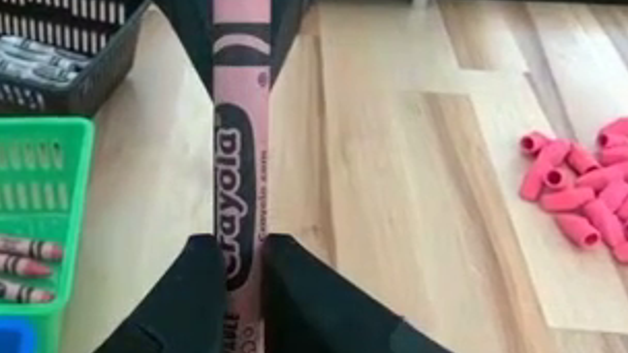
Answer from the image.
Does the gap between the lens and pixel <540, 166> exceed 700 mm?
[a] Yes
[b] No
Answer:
[b] No
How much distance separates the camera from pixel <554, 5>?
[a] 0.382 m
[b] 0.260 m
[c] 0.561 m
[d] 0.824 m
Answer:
[c] 0.561 m
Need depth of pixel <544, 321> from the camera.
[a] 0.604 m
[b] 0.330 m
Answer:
[b] 0.330 m
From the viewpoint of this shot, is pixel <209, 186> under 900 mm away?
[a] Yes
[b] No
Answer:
[a] Yes
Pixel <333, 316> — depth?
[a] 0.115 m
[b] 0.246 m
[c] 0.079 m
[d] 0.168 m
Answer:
[c] 0.079 m
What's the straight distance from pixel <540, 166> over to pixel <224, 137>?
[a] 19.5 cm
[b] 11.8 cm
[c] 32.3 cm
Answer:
[c] 32.3 cm
